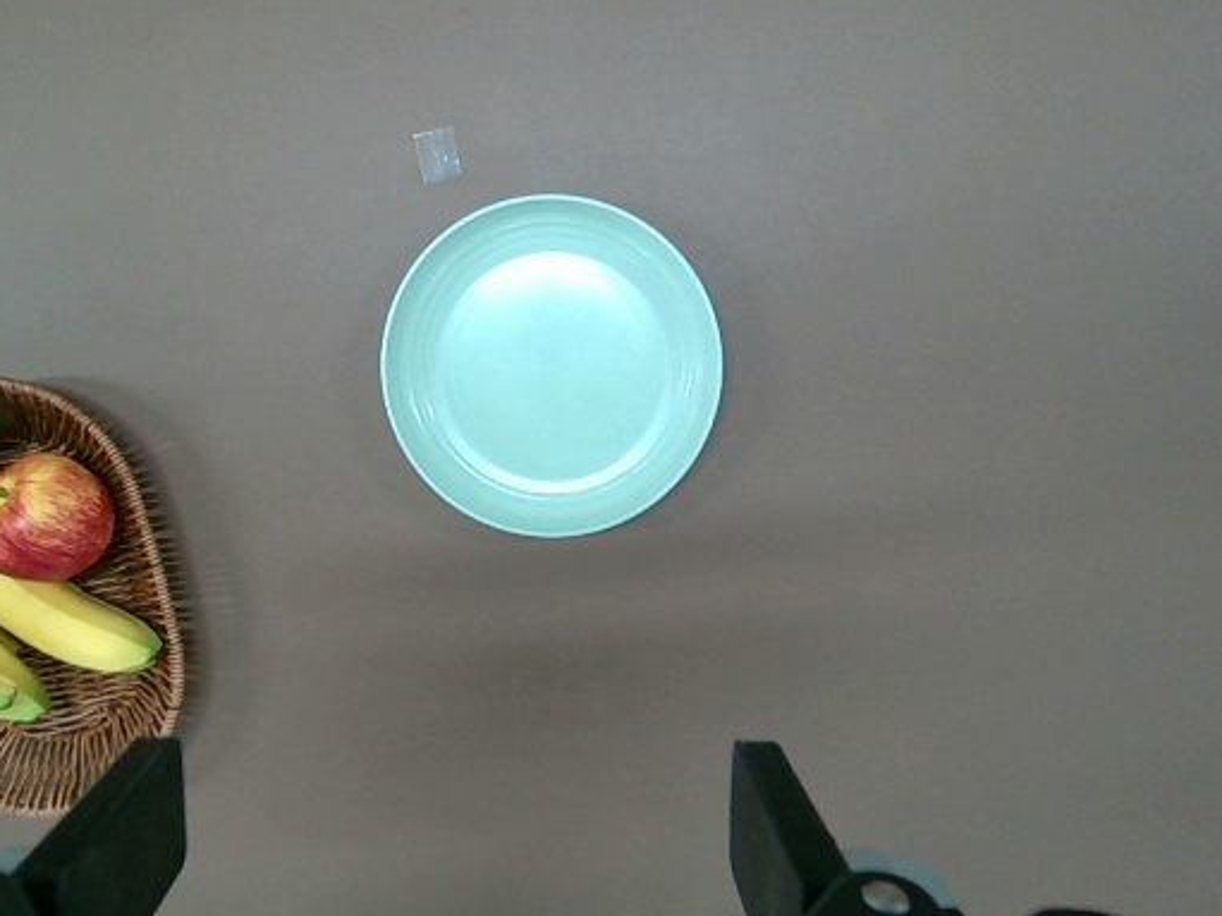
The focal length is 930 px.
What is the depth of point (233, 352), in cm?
57.3
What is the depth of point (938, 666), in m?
0.555
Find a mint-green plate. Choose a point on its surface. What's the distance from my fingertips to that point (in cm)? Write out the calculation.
Where the fingertips would meet: pixel (461, 760), depth ≈ 16.4 cm
Mint-green plate: pixel (551, 362), depth ≈ 55.2 cm
Ahead = object depth - fingertip depth = 55.2 - 16.4 = 38.8 cm
Right of the fingertips ≈ 2.9 cm
Down from the fingertips ≈ -9.0 cm
Straight-line distance = sqrt(ahead^2 + right^2 + down^2) = sqrt(38.8^2 + 2.9^2 + (-9.0)^2) = 39.9 cm
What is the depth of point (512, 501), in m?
0.554
